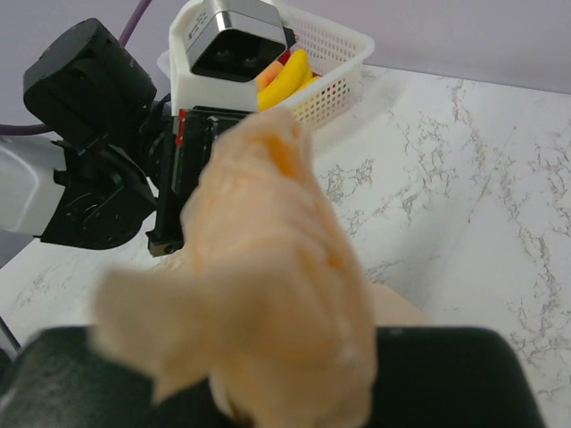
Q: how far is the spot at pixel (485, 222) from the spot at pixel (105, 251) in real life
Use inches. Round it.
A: 21
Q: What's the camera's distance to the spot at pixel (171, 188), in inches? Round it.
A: 8
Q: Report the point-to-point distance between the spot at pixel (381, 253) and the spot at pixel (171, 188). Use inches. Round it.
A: 11
